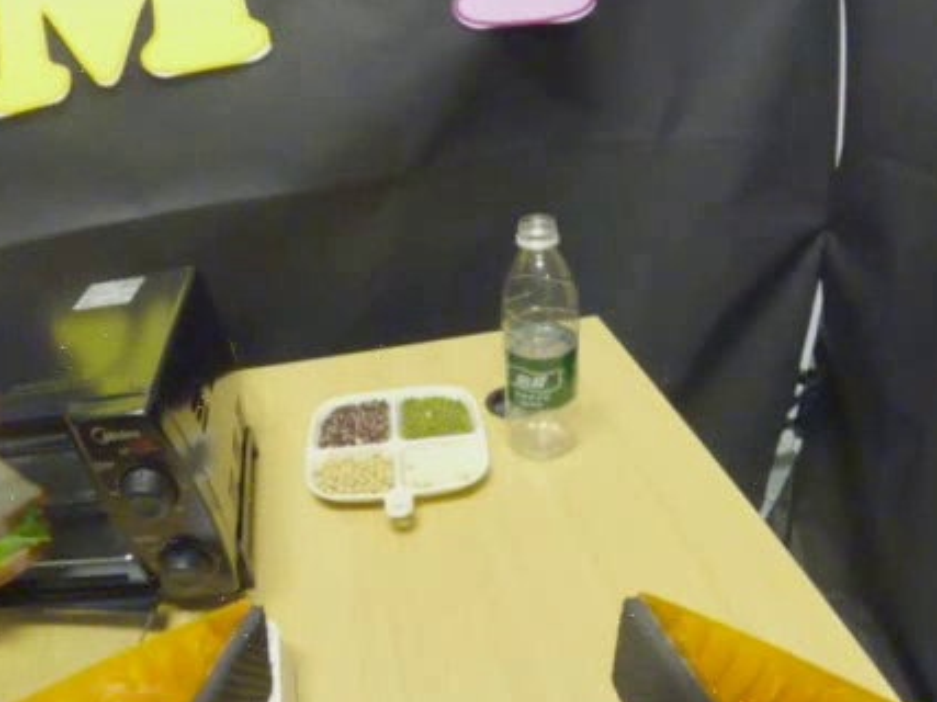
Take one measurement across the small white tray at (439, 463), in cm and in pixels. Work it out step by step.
True span ~ 15.9 cm
Opposite edges: (306, 453), (488, 453)
Apparent span = 488 - 306 = 182 px
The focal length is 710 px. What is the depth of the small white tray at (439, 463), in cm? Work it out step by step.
Depth = focal length * true span / apparent span = 710 * 15.9 / 182 = 62.0 cm
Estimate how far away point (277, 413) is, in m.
0.695
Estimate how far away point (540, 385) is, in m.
0.545
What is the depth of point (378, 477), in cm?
56.9
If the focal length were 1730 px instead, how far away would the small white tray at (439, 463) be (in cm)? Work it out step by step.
Depth = focal length * true span / apparent span = 1730 * 15.9 / 182 = 151.1 cm
